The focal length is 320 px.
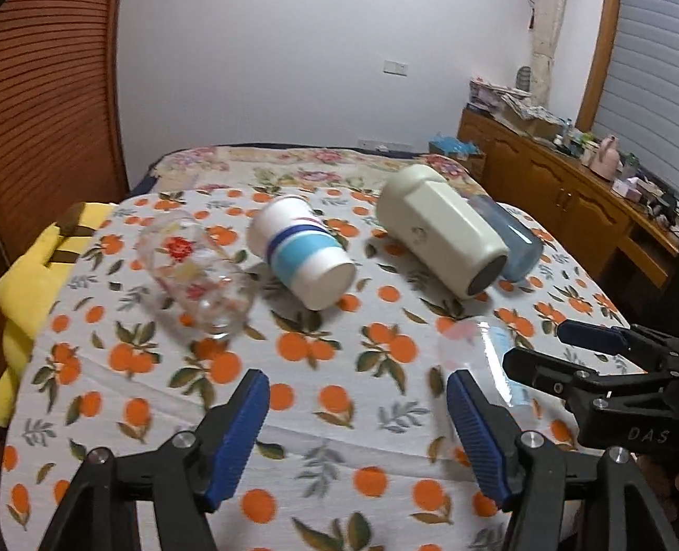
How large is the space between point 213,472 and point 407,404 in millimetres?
167

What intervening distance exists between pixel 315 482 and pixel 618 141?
1.860 metres

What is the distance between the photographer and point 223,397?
7.62 inches

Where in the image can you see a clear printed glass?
[196, 274]

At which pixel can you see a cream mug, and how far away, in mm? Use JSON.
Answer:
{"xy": [441, 233], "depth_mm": 281}

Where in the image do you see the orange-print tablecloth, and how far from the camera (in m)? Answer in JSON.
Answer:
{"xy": [311, 415], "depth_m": 0.193}

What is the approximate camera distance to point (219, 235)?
13.19 inches

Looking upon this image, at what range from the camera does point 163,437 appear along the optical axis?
0.162m

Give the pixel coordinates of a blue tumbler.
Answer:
[515,243]

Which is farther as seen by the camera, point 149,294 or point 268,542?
point 149,294

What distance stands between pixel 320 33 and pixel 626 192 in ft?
6.318

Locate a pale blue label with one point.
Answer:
[504, 344]

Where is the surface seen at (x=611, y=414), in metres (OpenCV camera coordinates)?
(0.099, 0.050, 0.077)

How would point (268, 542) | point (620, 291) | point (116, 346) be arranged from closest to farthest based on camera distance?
point (268, 542) < point (116, 346) < point (620, 291)

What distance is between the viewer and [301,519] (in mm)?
139

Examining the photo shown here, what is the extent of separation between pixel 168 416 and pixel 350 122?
2.219 m

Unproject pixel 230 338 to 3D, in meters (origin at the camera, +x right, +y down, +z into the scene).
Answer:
(-0.084, 0.047, 0.233)

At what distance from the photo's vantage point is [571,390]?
0.110 m

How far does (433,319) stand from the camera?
276mm

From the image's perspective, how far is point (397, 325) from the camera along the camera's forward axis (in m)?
0.266

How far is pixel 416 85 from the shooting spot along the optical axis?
1.930 metres

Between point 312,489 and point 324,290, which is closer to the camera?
point 312,489
